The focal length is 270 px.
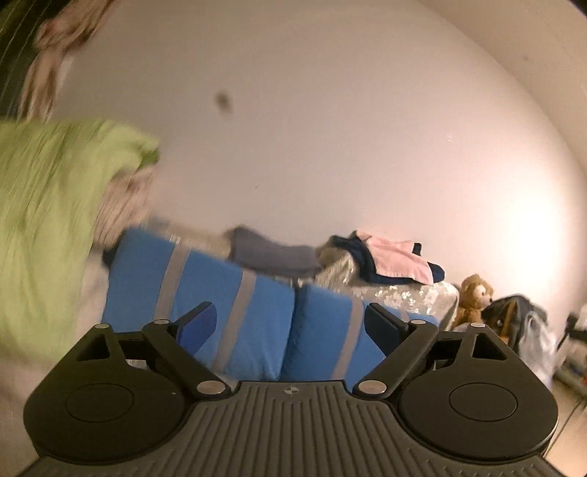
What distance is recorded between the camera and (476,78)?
0.966 meters

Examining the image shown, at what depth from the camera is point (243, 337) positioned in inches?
27.13

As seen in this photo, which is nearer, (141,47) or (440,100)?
(141,47)

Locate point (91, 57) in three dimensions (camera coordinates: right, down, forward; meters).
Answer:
(-0.769, -0.727, 0.649)

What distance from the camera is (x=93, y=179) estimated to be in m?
0.392

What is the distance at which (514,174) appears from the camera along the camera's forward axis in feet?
3.544

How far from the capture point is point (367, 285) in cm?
87.6

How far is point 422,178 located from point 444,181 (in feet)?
0.406

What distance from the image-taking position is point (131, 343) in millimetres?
81

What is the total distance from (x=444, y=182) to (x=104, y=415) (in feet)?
4.123

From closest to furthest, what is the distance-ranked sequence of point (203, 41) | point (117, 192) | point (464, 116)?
point (117, 192) → point (203, 41) → point (464, 116)

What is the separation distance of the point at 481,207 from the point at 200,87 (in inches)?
52.01

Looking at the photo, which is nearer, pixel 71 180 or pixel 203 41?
pixel 71 180

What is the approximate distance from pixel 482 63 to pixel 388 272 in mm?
1309

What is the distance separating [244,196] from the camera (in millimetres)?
934

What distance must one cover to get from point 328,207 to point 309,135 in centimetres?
27.0

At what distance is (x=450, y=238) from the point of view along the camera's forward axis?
107.5 cm

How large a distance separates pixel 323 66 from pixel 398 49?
1.296 feet

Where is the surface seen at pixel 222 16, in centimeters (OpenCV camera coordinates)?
(-26.3, -89.5, 76.8)

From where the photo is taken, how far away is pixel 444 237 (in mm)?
1069

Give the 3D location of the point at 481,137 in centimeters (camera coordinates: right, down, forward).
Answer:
(93.2, -52.8, 102.0)

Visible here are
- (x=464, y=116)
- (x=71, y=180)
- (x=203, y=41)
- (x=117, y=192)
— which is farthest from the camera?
(x=464, y=116)
